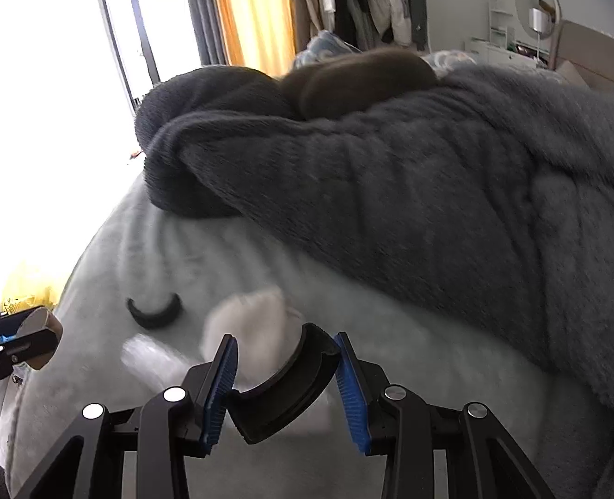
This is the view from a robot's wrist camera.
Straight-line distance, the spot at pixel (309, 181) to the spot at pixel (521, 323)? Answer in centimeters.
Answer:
20.7 cm.
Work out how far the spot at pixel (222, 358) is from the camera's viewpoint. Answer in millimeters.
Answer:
96 mm.
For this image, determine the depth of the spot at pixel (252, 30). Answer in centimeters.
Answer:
136.5 cm.
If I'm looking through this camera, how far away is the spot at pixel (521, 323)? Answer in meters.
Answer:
0.163 m.
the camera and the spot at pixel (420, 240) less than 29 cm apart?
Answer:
Yep.
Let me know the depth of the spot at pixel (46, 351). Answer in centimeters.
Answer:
12.7 cm.
